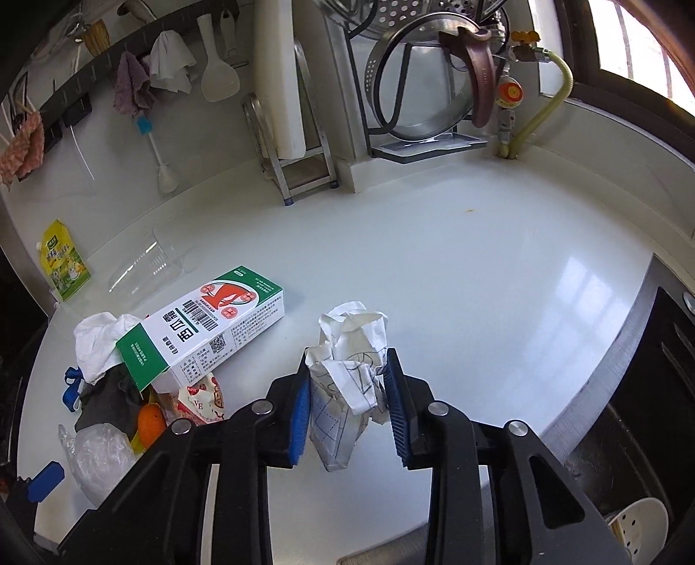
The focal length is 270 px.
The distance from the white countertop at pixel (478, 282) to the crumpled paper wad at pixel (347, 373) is 147 millimeters.
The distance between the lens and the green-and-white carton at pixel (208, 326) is 152 millimeters.
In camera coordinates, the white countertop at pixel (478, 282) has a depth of 194 millimeters.
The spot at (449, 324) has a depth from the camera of 173 millimeters.
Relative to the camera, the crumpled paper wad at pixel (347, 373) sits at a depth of 96 millimeters.
